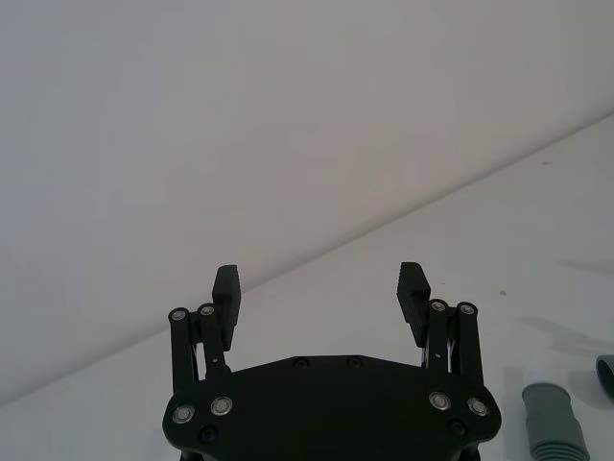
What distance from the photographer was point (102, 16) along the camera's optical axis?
280mm

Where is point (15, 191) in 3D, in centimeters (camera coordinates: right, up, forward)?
(-22.9, 2.6, 29.3)

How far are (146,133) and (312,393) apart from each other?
291mm

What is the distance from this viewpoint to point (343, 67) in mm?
392

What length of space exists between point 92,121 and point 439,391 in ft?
1.028

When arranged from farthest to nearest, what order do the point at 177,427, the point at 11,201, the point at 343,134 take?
the point at 343,134, the point at 11,201, the point at 177,427

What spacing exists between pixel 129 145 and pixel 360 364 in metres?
0.290

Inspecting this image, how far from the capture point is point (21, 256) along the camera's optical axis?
0.317m

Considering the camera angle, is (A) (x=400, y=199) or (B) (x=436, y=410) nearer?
(B) (x=436, y=410)

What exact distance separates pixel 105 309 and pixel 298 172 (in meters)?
0.239

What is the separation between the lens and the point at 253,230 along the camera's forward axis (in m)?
0.405

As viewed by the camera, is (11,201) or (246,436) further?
(11,201)

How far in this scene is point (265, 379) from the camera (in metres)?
0.100

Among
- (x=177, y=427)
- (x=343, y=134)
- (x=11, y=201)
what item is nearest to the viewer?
(x=177, y=427)

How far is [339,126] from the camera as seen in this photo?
1.370 ft

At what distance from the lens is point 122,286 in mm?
365

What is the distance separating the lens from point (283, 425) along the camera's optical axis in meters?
0.090

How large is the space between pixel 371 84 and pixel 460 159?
0.598ft

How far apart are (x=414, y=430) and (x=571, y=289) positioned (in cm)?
26.3

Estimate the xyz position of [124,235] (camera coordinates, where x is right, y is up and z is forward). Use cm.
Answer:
(-16.8, -1.0, 34.4)

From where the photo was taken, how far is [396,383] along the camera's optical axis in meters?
0.099

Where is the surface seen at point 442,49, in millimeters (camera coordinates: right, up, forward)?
(153, 199, 427)
